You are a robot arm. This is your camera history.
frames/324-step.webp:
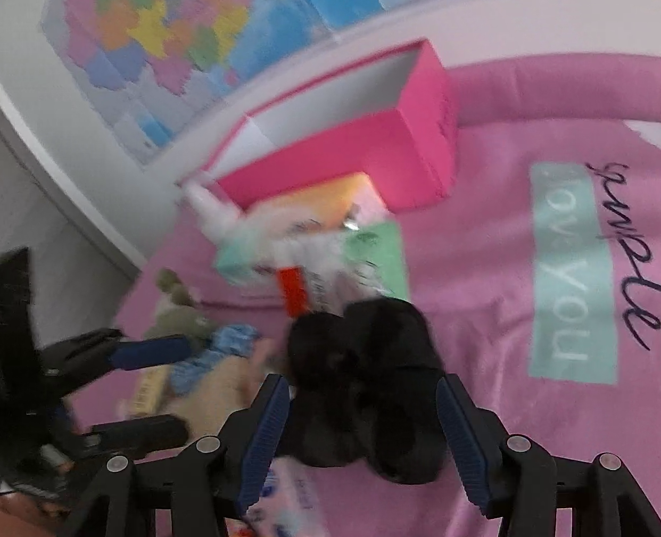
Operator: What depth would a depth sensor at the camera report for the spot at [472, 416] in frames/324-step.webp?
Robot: Close to 3.2 inches.
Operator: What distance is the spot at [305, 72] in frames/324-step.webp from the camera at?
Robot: About 16.1 inches.
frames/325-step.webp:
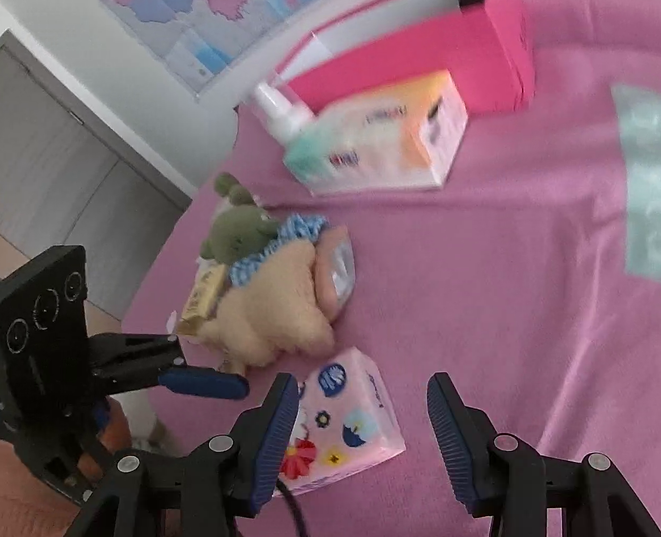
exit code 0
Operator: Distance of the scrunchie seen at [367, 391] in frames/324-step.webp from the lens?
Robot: About 5.4 inches.
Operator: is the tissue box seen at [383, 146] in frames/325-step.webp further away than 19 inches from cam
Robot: no
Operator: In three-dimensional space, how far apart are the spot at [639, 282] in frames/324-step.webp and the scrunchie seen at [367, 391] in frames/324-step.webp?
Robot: Somewhere around 6.3 inches.
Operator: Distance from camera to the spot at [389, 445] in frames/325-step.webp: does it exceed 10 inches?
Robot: no
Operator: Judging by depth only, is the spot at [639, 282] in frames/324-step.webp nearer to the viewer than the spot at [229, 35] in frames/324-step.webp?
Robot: yes
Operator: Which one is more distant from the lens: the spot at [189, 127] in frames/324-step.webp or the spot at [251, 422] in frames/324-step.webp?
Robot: It would be the spot at [189, 127] in frames/324-step.webp.
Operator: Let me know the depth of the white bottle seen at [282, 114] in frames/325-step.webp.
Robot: It's roughly 10.9 inches from the lens.
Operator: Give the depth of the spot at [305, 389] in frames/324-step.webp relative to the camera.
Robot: About 6.0 inches.
